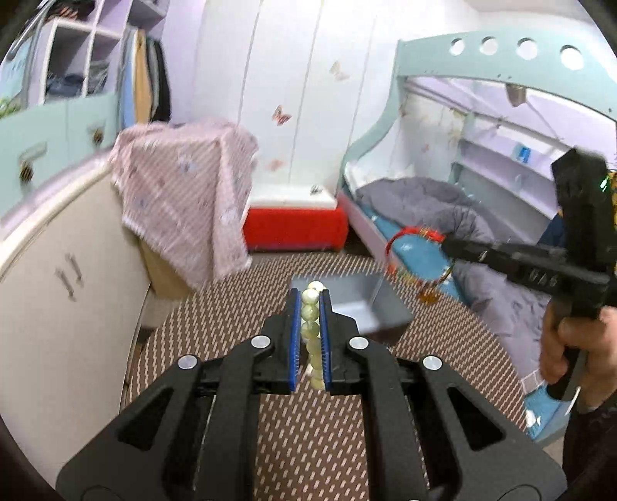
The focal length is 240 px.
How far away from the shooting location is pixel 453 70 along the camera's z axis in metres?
0.85

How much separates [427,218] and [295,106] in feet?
3.55

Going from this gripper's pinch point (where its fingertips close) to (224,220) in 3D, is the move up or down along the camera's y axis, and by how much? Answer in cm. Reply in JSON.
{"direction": "up", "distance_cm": 10.4}

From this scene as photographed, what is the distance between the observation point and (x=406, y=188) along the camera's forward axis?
1.47 metres

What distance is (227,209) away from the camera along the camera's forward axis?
0.86 m

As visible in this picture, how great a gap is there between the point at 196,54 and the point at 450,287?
188.4 centimetres

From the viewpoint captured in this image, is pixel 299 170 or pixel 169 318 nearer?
pixel 169 318

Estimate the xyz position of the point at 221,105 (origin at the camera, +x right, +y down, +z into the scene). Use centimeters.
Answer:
(-56.6, -85.1, 127.9)

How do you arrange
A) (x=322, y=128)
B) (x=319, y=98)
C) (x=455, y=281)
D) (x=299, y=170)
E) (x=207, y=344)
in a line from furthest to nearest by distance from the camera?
(x=299, y=170)
(x=322, y=128)
(x=319, y=98)
(x=455, y=281)
(x=207, y=344)

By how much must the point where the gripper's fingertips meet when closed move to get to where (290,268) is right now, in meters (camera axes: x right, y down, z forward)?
(-0.034, 0.019, 0.289)

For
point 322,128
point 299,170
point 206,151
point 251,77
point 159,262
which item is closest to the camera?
point 206,151

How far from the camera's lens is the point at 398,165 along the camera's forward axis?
1.78 metres

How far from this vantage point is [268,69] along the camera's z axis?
4.022 feet

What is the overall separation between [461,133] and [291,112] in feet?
5.15

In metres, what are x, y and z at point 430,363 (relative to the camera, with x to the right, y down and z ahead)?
(0.039, 0.040, 0.061)

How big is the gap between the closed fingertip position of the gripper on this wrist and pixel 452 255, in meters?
0.12

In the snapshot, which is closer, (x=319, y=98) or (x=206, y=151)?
(x=206, y=151)

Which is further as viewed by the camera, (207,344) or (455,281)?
(455,281)

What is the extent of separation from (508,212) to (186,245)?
213.6 cm

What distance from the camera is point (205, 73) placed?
1125mm

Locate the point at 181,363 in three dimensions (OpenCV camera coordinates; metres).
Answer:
(-0.041, 0.040, 0.060)

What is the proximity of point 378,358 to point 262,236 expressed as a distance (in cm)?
143.7

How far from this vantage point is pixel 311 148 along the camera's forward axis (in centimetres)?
159.8

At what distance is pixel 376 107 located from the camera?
1.51 meters

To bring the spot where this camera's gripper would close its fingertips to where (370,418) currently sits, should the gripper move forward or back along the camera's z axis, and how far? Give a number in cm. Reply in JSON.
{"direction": "back", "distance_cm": 8.4}

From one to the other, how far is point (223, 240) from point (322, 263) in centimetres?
57.1

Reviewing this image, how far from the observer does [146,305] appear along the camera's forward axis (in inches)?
39.37
